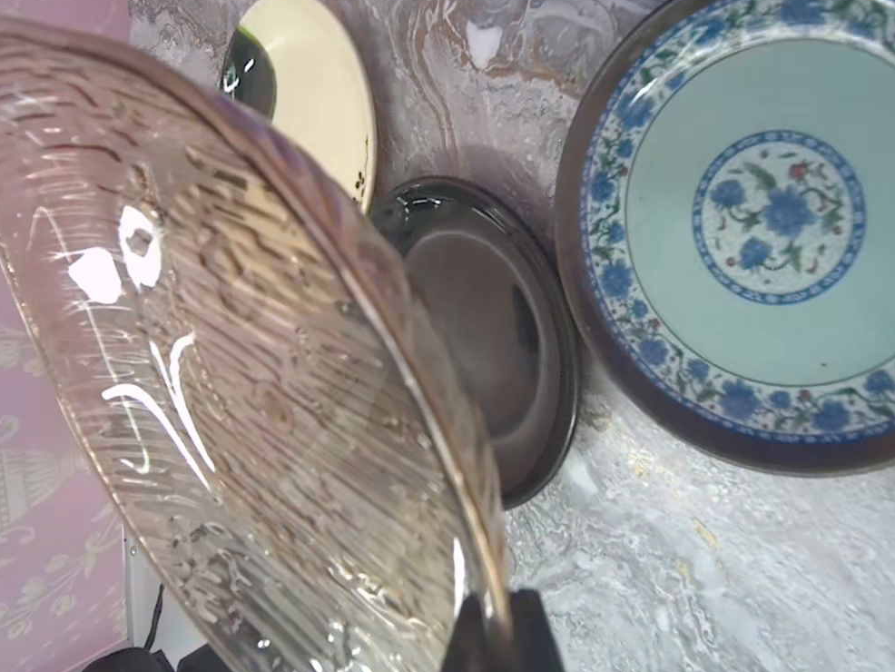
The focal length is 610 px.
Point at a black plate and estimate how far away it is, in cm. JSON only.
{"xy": [481, 271], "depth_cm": 28.2}
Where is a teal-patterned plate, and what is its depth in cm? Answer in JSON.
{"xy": [820, 172], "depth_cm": 19.6}
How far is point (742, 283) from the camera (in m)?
0.216
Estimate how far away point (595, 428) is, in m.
0.267
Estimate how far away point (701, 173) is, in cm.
22.0
